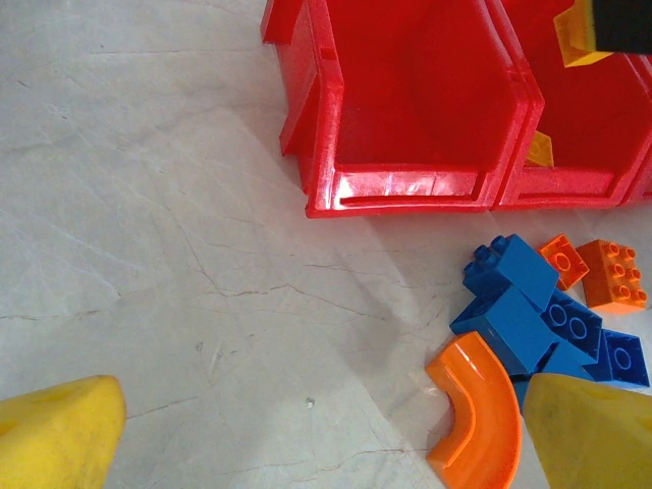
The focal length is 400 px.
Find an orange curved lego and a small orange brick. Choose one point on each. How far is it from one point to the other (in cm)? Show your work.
Orange curved lego: pixel (479, 455), depth: about 20.1 cm
Small orange brick: pixel (560, 254), depth: about 27.7 cm
Offset across the image: about 13.3 cm
Depth offset = 27.7 - 20.1 = 7.6 cm
Distance = sqrt(offset across the image^2 + depth offset^2) = sqrt(13.3^2 + 7.6^2) = 15.3 cm
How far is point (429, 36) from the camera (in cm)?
28.1
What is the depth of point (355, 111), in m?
0.276
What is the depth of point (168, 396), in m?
0.178
